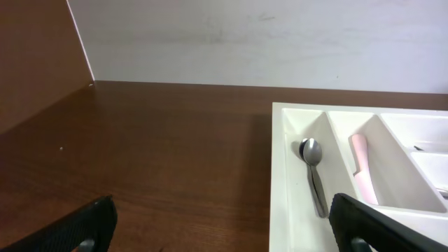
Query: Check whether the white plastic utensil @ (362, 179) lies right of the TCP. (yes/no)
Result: Yes.
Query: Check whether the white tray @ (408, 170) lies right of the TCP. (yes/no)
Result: Yes.
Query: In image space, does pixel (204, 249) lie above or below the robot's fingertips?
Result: Below.
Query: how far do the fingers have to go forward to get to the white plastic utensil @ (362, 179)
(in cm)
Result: 18.0 cm.
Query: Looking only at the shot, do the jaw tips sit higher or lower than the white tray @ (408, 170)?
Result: Lower.
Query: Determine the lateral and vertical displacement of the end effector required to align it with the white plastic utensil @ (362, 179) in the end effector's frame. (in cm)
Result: Right 19.3 cm; down 13.3 cm.
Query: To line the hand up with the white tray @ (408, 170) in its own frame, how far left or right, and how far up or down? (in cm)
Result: Right 23.9 cm; down 10.8 cm.
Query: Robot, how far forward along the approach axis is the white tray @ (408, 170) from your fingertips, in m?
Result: 0.168 m.
